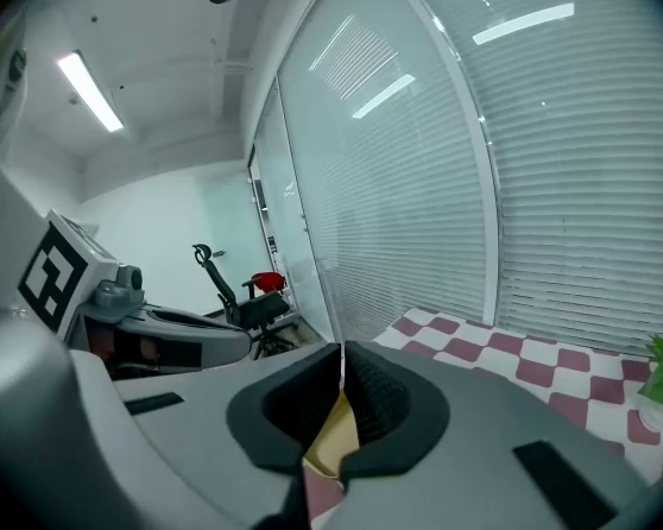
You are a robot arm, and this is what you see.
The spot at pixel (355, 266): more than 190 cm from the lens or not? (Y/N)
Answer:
N
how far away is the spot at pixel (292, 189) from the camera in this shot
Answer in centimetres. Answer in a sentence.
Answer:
From where the picture was taken, the spot at pixel (292, 189) is about 123.3 cm away.
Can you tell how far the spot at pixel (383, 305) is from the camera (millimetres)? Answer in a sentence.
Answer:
Along the camera's viewing axis, the spot at pixel (383, 305) is 796 mm out.
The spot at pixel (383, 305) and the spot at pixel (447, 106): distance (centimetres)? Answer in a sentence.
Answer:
In the real scene, the spot at pixel (383, 305) and the spot at pixel (447, 106) are separated by 77.6 cm, point to point.
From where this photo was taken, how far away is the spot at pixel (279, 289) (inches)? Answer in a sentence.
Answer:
The distance from the camera to the spot at pixel (279, 289) is 79.8 in.
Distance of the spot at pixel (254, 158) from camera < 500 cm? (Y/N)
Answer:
Y
